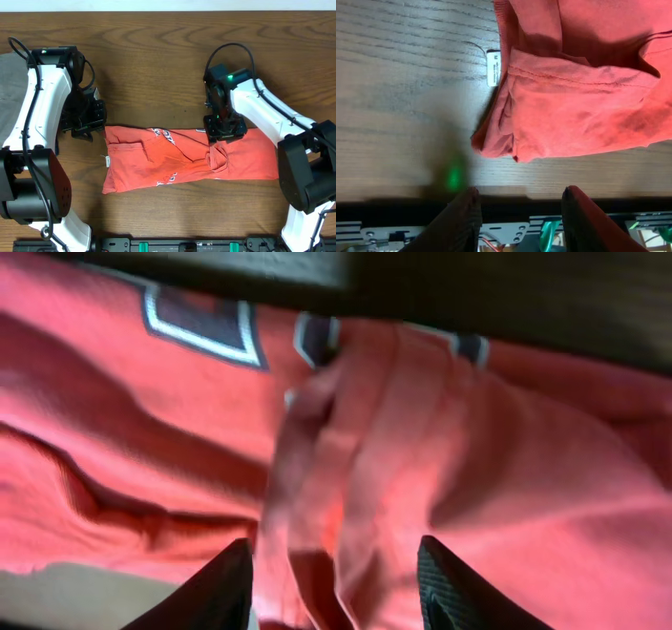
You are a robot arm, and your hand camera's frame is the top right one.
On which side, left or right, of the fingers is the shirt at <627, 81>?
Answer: right
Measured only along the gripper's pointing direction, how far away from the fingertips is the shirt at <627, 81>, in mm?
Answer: roughly 96 millimetres
